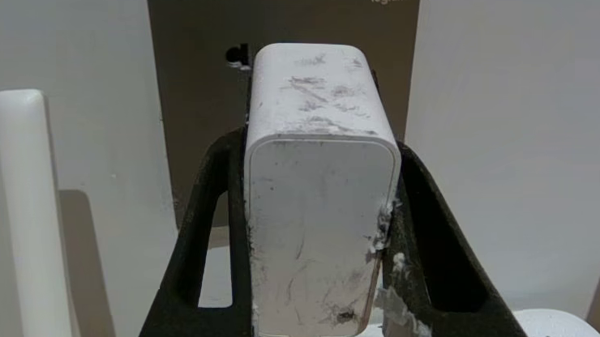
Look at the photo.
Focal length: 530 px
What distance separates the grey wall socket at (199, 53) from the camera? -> 16.2 centimetres.
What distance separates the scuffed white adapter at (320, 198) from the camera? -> 10.3 centimetres.
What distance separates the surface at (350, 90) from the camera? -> 11.2 centimetres.
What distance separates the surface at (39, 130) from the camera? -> 13.8 centimetres.
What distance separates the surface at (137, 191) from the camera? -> 19.0 centimetres.
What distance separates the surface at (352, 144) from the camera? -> 9.7 centimetres.
